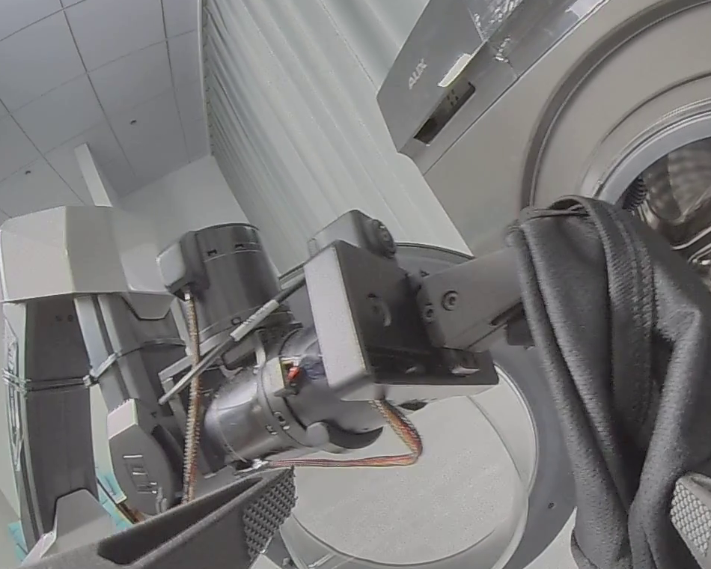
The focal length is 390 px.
(1) What distance is there between the spot at 276,155 and the spot at 605,78 in centimetres? Leave out the unit.
Solution: 246.7
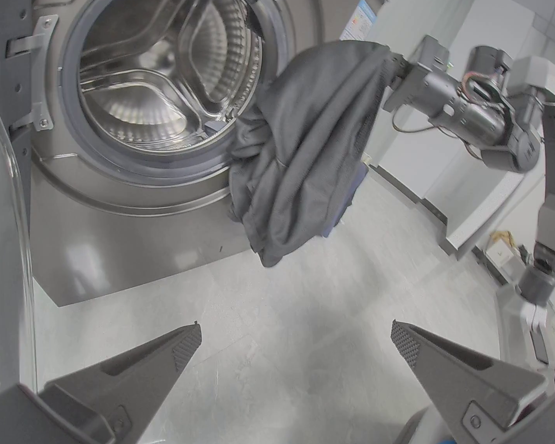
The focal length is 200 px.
(2) What distance is there between the spot at 186,236 and the spot at 156,277 in centimetres? Leave out the unit.
Solution: 14.7
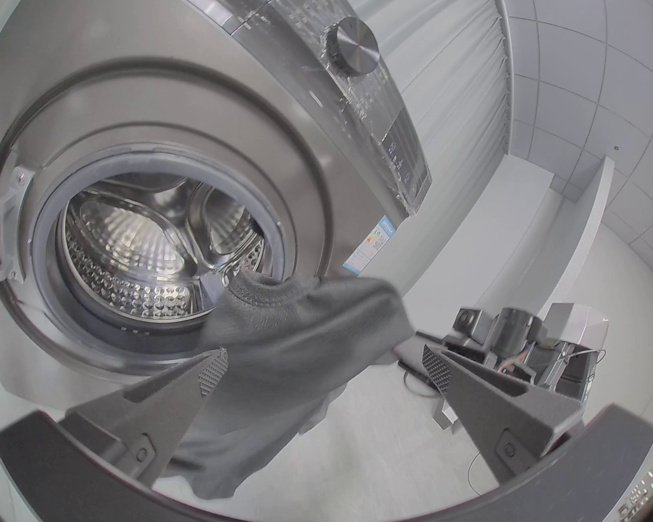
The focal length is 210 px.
(3) What distance is there between the spot at 479,134 and the spot at 372,76 in centimetres? Leave out the unit.
Solution: 198.8
